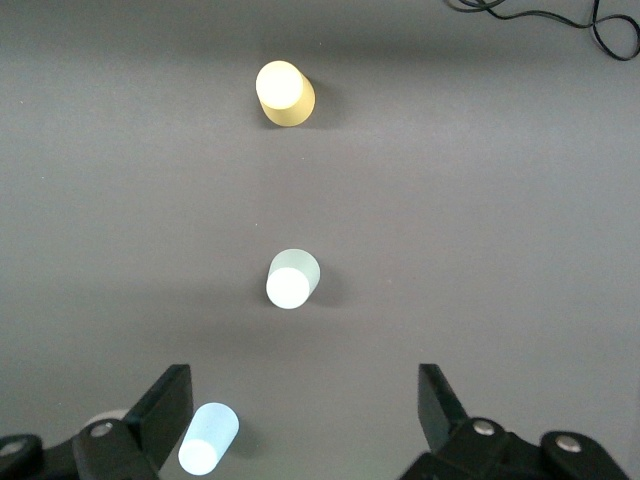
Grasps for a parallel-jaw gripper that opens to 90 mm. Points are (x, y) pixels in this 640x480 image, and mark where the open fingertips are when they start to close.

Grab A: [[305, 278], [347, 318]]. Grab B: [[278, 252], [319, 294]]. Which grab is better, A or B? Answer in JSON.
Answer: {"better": "B", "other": "finger_hits_object"}

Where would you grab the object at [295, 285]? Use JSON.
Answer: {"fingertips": [[265, 267], [318, 290]]}

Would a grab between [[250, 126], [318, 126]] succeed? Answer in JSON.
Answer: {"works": false, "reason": "misses"}

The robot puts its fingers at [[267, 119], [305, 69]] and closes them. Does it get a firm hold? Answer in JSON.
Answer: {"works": true}

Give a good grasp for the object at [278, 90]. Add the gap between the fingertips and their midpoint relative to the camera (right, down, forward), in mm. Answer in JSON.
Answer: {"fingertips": [[257, 112], [311, 77]], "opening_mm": 82, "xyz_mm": [-49, -186, 491]}

